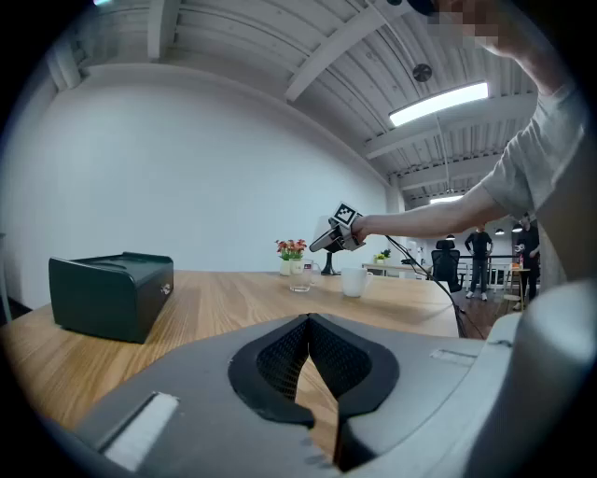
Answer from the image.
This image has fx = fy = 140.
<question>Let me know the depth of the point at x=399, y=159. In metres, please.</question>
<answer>2.140</answer>
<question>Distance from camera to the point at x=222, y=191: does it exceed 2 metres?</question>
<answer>no</answer>
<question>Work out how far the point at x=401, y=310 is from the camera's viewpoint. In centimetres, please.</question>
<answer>24.2</answer>
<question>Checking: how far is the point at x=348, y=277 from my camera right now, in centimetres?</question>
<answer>35.0</answer>
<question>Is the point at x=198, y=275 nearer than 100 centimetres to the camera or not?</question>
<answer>yes</answer>
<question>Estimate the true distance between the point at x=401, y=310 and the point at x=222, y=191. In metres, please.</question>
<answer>1.307</answer>
